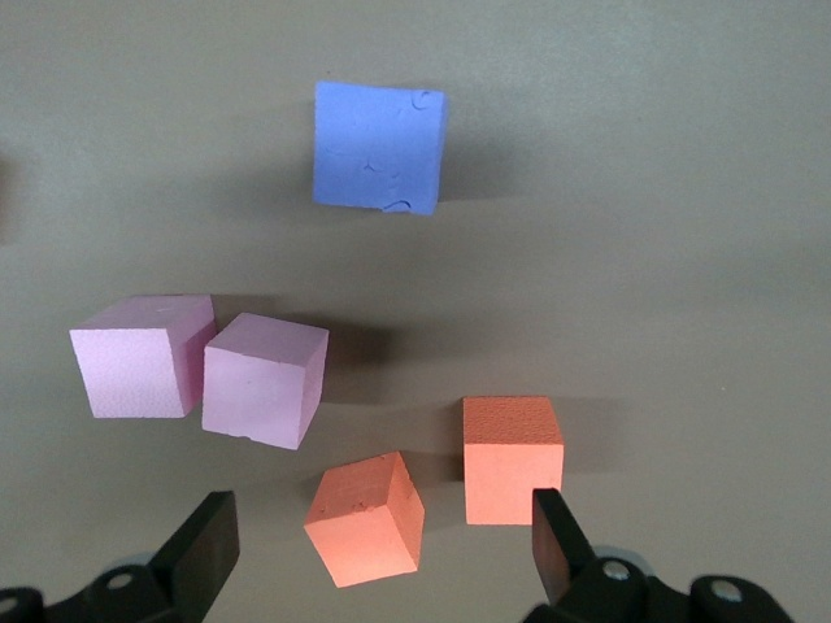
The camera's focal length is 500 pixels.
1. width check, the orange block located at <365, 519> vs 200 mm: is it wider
No.
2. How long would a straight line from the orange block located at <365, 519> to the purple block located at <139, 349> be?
175 mm.
